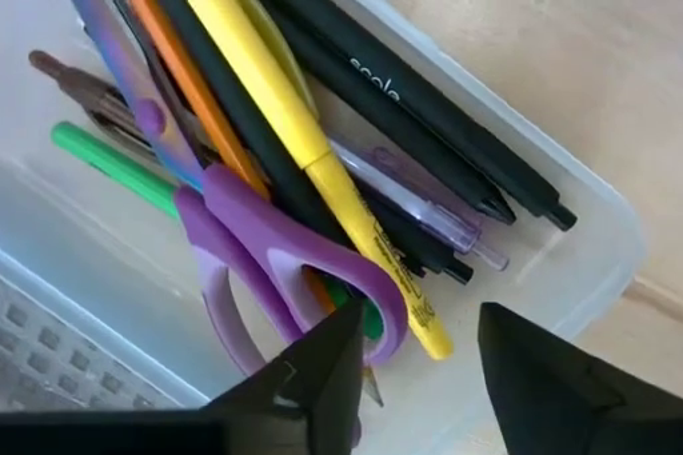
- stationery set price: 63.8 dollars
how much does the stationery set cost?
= the stationery set costs 63.8 dollars.
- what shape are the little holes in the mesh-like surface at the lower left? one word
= square
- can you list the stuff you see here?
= there's a pair of scissors, a yellow highlighter or marker, several pens, a pencil and a plastic bin.
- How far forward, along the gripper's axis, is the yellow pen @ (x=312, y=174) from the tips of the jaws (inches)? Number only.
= 0.8
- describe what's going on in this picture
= a dark gripper is positioned over a translucent plastic bin holding scissors, pens and other stationery on a light wooden surface.
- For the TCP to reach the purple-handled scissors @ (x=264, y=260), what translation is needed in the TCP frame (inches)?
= left 1.7 / up 0.4 / forward 0.5
